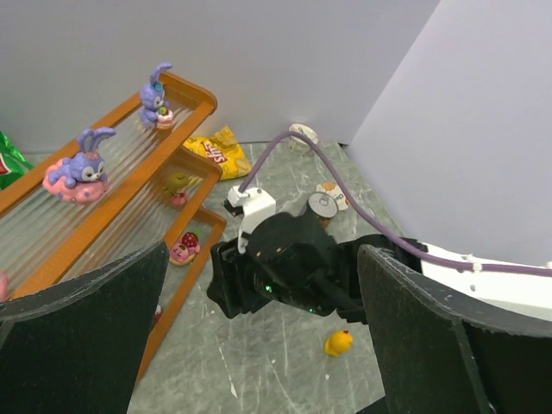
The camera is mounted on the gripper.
1. What is the direct line distance between pixel column 285, row 173 and pixel column 219, row 374? (Unit: millimetres)
554mm
2. Straight-line distance, pixel column 347, row 276 to pixel column 182, row 354? (Unit: millimetres)
365mm
3. camera to pixel column 499, row 210 distance pls
(Unit: millimetres)
776mm
4. What's the range from the camera to pixel column 347, row 276? (Unit: millimetres)
350mm
5. 400mm — is pixel column 182, row 354 closer than that to the camera?
no
6. How far away from the viewer does pixel column 49, row 239 sit? (Unit: millimetres)
330mm
7. Check if pixel column 285, row 173 is closer to camera than pixel column 219, row 374.
no
